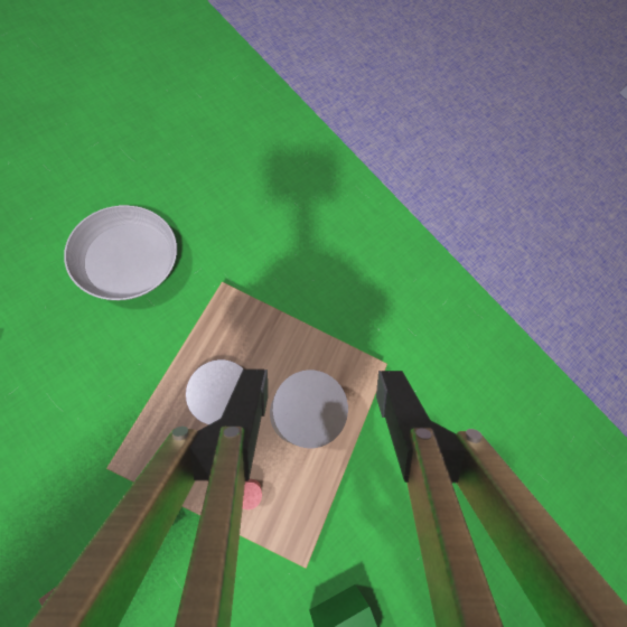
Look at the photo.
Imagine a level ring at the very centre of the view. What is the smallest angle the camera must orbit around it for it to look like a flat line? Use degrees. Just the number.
70
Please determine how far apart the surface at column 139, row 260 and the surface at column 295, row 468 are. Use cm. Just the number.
22.7
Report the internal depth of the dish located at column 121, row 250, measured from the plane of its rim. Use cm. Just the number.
1.7
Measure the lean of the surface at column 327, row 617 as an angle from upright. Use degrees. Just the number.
0
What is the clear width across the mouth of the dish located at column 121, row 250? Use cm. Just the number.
8.8
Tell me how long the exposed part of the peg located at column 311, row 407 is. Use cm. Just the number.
6.2
